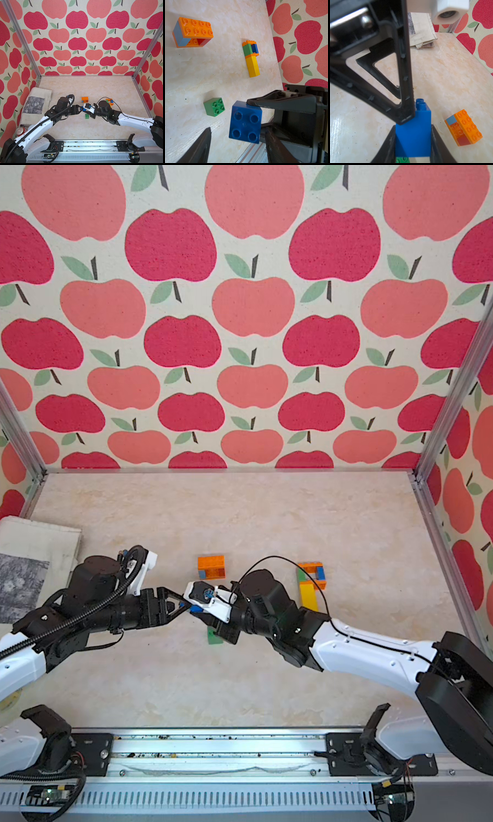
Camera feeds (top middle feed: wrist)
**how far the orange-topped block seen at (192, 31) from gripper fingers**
Close to 184 millimetres.

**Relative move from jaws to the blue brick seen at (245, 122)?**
Should be 8 millimetres to the right, 11 millimetres up and 1 millimetre forward.

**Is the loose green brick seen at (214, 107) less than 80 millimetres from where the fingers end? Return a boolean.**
False

